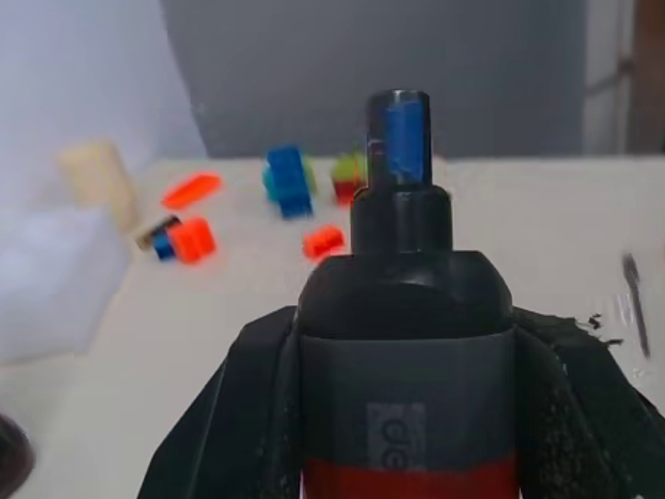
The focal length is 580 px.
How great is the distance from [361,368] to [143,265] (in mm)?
494

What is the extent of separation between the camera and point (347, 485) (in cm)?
8.2

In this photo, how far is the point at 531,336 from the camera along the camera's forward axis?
8.2 centimetres

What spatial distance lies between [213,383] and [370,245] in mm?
30

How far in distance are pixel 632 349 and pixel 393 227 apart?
29.2cm

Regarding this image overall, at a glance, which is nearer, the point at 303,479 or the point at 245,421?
the point at 245,421

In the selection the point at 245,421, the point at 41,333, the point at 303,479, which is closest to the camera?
the point at 245,421

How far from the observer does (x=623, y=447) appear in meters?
0.061

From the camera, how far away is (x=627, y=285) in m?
0.366

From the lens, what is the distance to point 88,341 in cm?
44.7

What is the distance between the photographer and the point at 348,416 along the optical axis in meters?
0.082

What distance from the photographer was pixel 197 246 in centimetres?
52.5

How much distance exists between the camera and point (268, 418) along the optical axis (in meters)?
0.069

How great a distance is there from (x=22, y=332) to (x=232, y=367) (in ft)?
1.360

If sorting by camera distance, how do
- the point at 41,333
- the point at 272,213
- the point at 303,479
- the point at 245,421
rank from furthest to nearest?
the point at 272,213, the point at 41,333, the point at 303,479, the point at 245,421

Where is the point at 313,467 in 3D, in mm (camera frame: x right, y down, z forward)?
(-3, 34, 87)

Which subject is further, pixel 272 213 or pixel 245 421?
pixel 272 213

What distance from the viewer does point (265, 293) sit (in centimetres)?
45.7

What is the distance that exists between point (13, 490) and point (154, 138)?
0.556 metres

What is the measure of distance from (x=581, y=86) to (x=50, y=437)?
2.640 feet

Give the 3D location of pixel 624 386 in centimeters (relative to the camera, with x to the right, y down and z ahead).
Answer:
(3.6, 1.7, 6.8)

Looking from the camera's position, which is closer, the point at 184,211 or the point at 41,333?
the point at 41,333

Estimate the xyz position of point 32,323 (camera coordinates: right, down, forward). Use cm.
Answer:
(-22.1, 5.5, 42.7)
